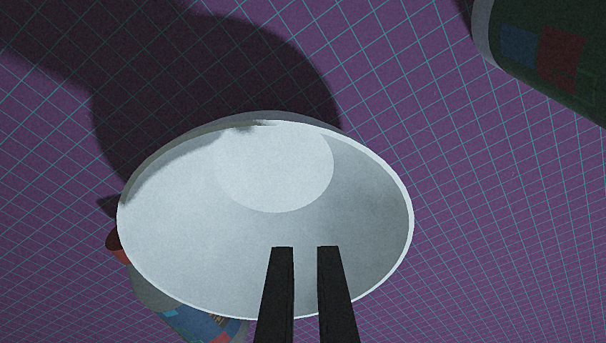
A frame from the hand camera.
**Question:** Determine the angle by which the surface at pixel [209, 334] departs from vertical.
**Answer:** 65 degrees

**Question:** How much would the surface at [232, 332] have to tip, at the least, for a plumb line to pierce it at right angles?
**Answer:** 53 degrees

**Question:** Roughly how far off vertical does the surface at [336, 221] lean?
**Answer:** 26 degrees

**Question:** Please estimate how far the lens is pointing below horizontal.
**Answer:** 53 degrees

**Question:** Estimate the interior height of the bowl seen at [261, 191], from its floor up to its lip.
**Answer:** 59 millimetres

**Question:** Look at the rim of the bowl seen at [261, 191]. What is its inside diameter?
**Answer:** 121 millimetres

